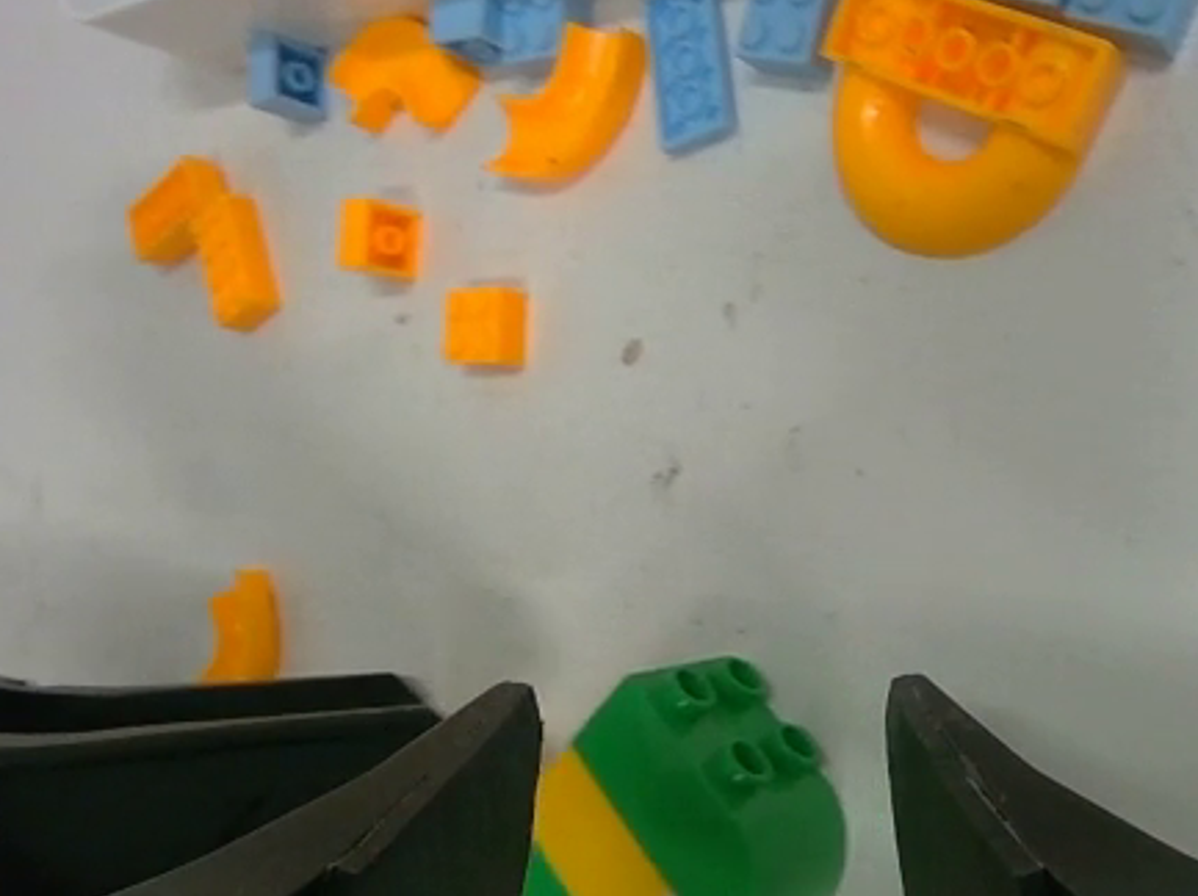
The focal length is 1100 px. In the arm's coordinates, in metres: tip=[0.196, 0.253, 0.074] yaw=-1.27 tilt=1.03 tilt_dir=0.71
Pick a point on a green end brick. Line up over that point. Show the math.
Green end brick: pixel (723, 789)
Spot straight below the gripper: (889, 674)
Offset right in the picture: about -0.016 m
Offset up in the picture: about -0.017 m
Picture right, in the arm's axes = (cos(yaw), sin(yaw)) = (cos(-1.27), sin(-1.27)) = (0.296, -0.955)
Picture up, in the arm's axes = (-sin(yaw), cos(yaw)) = (0.955, 0.296)
Move = offset right * picture right + offset up * picture up = -0.016 * (0.296, -0.955) + (-0.017) * (0.955, 0.296) = (-0.021, 0.010) m
Target = tip + move = (0.196, 0.253) + (-0.021, 0.010) = (0.175, 0.263) m
Distance to move = sqrt((-0.021)^2 + 0.010^2) = 0.023 m
Already lined up (within 0.02 m)? 0.023 >= 0.02, so no
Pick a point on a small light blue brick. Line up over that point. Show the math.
Small light blue brick: pixel (684, 26)
Spot straight below the gripper: (889, 674)
Offset right in the picture: about -0.036 m
Offset up in the picture: about 0.124 m
Picture right, in the arm's axes = (cos(yaw), sin(yaw)) = (cos(-1.27), sin(-1.27)) = (0.296, -0.955)
Picture up, in the arm's axes = (-sin(yaw), cos(yaw)) = (0.955, 0.296)
Move = offset right * picture right + offset up * picture up = -0.036 * (0.296, -0.955) + 0.124 * (0.955, 0.296) = (0.108, 0.071) m
Target = tip + move = (0.196, 0.253) + (0.108, 0.071) = (0.304, 0.324) m
Distance to move = sqrt(0.108^2 + 0.071^2) = 0.129 m
Already lined up (within 0.02 m)? 0.129 >= 0.02, so no
